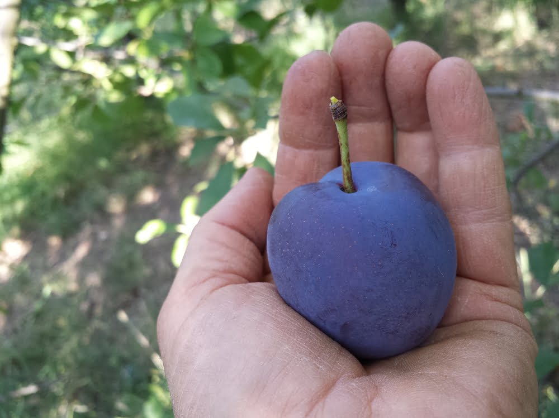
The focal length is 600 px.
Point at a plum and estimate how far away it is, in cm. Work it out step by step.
Pixel: (364, 258)
Endpoints: (302, 186), (430, 334)
Size in pixels = √((430 − 302)² + (334 − 186)²) = 196 px
Physical size ≈ 4.8 cm
Depth = focal length × physical size / size in pixels = 600 × 4.8 / 196 = 14.7 cm
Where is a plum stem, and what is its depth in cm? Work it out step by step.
Pixel: (343, 140)
Endpoints: (334, 97), (350, 192)
Size in pixels = √((350 − 334)² + (192 − 97)²) = 96 px
Physical size ≈ 2.4 cm
Depth = focal length × physical size / size in pixels = 600 × 2.4 / 96 = 15.0 cm
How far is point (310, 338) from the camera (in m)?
0.153
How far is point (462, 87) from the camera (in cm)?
18.0
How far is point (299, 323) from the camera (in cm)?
15.6
